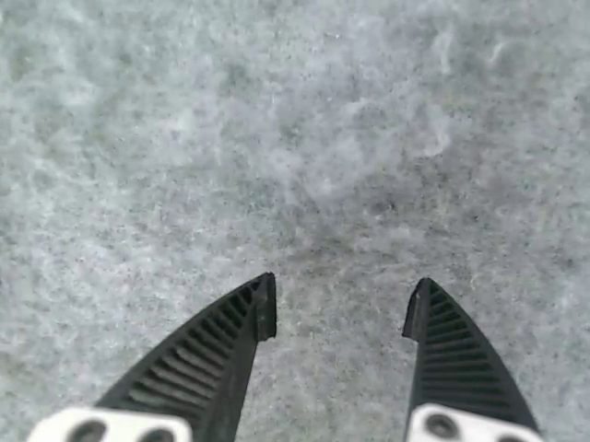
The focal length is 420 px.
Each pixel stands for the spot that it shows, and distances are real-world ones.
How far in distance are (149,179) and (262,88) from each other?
0.047 m

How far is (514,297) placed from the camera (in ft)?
0.484

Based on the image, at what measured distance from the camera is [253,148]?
13.8cm

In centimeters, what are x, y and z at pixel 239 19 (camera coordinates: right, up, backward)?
(-1.6, 6.2, -13.4)

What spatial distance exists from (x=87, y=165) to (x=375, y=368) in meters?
0.120

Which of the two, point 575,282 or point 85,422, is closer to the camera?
point 85,422

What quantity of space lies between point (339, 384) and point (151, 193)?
93 mm

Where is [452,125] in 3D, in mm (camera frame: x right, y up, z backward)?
(54, 30, -140)

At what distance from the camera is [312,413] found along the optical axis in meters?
0.149

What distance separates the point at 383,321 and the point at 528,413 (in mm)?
70

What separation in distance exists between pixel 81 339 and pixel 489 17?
0.172 metres

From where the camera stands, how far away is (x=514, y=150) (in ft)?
0.466

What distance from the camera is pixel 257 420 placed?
149mm

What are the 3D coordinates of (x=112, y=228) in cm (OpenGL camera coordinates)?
(-5.9, -0.4, -14.0)

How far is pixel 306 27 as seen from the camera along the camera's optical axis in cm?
13.4

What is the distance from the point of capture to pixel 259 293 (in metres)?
0.117

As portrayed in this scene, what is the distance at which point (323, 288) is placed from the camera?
144 millimetres

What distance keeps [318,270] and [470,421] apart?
76 mm

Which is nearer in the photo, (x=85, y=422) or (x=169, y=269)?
(x=85, y=422)

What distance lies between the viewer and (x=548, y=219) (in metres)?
0.145
